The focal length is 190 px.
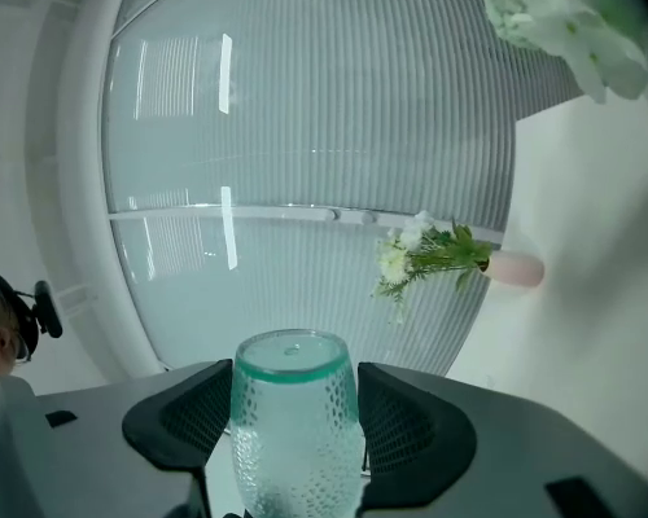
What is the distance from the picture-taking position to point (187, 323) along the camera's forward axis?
0.833 metres

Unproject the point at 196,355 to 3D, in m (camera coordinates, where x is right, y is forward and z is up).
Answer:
(-0.726, 0.917, -0.567)

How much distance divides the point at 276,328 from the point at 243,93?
2.669 ft

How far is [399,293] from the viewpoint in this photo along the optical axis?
1.146ft

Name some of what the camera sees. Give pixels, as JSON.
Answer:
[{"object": "cup", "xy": [296, 433]}]

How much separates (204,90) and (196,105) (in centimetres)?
5.9

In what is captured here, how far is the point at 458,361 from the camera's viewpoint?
0.478m

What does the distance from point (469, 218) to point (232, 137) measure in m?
0.714

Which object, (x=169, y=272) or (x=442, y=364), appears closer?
(x=442, y=364)

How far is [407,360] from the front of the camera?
666mm

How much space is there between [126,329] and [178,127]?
158.6 centimetres

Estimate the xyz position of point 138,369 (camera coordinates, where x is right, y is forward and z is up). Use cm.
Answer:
(-185.3, 129.1, -114.8)

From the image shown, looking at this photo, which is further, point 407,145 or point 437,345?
point 437,345

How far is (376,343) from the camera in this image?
66.1 cm

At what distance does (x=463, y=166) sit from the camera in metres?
0.437

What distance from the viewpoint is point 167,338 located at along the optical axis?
935mm

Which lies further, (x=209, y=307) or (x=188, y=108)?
(x=209, y=307)

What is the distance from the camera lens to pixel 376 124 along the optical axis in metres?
0.442
